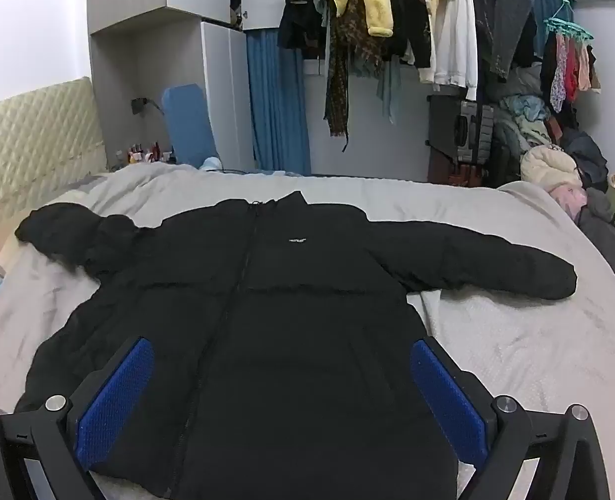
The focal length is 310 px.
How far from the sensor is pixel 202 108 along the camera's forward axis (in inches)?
53.00

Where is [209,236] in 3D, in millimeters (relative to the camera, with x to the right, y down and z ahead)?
(-212, -30, 639)

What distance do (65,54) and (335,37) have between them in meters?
1.32

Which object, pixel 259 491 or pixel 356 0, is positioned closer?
pixel 259 491

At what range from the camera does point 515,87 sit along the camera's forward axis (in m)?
1.46

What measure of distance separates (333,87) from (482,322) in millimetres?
1329

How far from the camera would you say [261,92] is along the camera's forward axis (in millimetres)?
2037

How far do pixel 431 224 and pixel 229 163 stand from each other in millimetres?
1489

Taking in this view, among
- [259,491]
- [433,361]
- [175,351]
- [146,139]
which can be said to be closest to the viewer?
[433,361]

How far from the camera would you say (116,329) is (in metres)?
0.39

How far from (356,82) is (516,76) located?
1.19m

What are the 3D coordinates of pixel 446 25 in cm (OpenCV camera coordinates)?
(71.4, -109.0, 108.8)

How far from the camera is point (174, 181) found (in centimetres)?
103.2

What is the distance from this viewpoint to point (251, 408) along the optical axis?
0.961ft

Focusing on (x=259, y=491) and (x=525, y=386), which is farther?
(x=525, y=386)

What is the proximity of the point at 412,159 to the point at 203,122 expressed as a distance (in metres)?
1.69

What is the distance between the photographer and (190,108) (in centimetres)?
124.1

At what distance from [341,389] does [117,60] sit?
1746 mm

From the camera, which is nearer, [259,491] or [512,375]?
[259,491]

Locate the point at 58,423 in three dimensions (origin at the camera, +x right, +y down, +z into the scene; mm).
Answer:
(-64, 46, 50)

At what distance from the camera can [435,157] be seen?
2122 millimetres

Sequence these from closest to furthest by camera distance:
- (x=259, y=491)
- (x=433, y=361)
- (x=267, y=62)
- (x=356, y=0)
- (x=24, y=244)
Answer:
(x=433, y=361) < (x=259, y=491) < (x=24, y=244) < (x=356, y=0) < (x=267, y=62)

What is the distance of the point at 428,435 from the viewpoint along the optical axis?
0.27 m
